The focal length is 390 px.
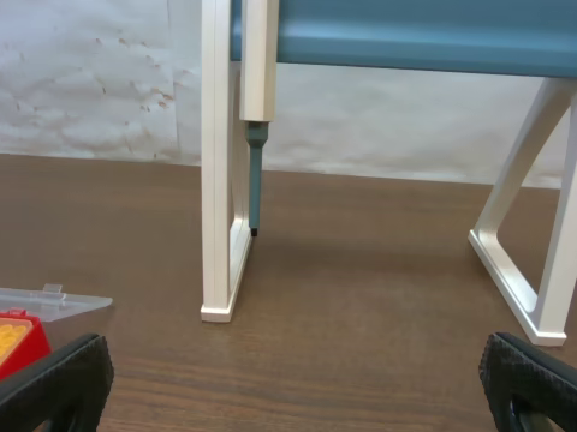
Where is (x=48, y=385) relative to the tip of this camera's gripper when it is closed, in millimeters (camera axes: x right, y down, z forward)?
(-47, 1, -25)

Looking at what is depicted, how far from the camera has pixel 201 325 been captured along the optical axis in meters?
0.341

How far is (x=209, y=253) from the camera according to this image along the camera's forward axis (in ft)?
1.080

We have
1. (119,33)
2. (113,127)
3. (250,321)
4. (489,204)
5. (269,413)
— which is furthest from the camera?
(113,127)

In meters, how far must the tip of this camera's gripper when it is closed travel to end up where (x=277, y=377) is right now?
0.217

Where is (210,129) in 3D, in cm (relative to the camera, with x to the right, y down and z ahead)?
(-5.9, -6.6, 30.1)

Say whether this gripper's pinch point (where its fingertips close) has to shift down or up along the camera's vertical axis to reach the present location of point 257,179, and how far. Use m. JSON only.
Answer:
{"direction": "up", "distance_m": 0.063}

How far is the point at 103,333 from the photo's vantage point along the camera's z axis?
0.330 metres

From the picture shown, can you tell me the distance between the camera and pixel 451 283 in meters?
0.401

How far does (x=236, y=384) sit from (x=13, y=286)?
0.813 feet

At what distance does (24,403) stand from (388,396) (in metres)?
0.266

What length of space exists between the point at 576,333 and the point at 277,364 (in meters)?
0.269

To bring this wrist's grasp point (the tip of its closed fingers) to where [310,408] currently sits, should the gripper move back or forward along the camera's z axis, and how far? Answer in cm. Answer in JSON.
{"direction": "forward", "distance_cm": 17.5}

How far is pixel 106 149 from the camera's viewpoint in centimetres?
65.3

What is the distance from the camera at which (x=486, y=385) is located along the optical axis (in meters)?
0.093

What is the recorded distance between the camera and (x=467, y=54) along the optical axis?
27.5cm

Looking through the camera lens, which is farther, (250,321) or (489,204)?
(489,204)

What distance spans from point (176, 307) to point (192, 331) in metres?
0.037

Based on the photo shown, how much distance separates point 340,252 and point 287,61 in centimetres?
22.9

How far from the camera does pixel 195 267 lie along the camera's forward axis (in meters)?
0.413

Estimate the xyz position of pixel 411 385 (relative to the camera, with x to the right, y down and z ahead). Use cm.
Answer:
(9.3, 12.8, 29.3)

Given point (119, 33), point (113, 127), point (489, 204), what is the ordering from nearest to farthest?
point (489, 204)
point (119, 33)
point (113, 127)

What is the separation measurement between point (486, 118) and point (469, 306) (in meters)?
0.342

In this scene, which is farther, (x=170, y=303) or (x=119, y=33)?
(x=119, y=33)

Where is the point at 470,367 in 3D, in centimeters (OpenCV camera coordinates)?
(14.5, 12.1, 30.9)

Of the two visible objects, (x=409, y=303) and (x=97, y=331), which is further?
(x=409, y=303)

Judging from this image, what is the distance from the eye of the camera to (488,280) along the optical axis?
0.407m
